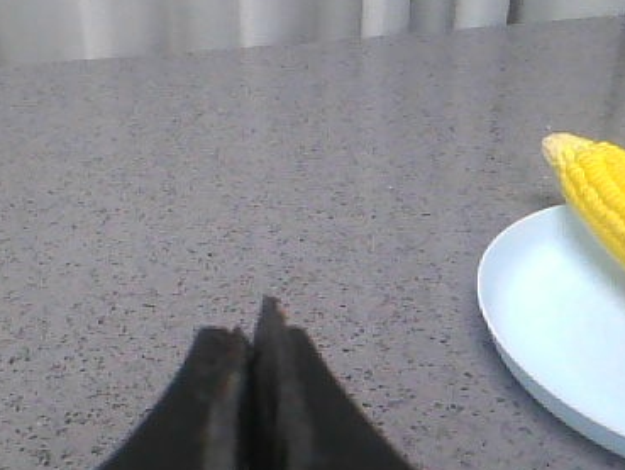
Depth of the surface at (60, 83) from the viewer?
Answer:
The surface at (60, 83) appears at a camera distance of 63.0 cm.
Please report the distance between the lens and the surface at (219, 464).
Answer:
The camera is separated from the surface at (219, 464) by 8.2 cm.
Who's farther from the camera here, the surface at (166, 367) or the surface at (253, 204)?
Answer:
Between the surface at (166, 367) and the surface at (253, 204), the greater distance from the camera belongs to the surface at (253, 204).
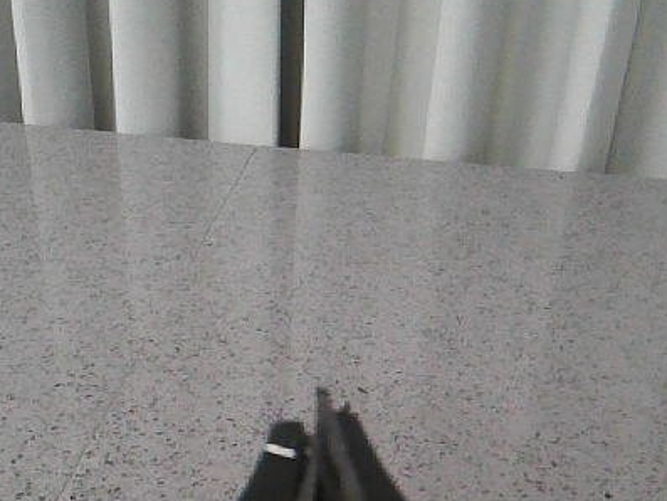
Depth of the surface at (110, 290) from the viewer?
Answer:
The surface at (110, 290) appears at a camera distance of 50.5 cm.
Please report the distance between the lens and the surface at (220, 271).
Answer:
The camera is separated from the surface at (220, 271) by 53.6 cm.
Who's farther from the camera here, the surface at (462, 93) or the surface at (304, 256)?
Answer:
Between the surface at (462, 93) and the surface at (304, 256), the greater distance from the camera belongs to the surface at (462, 93).
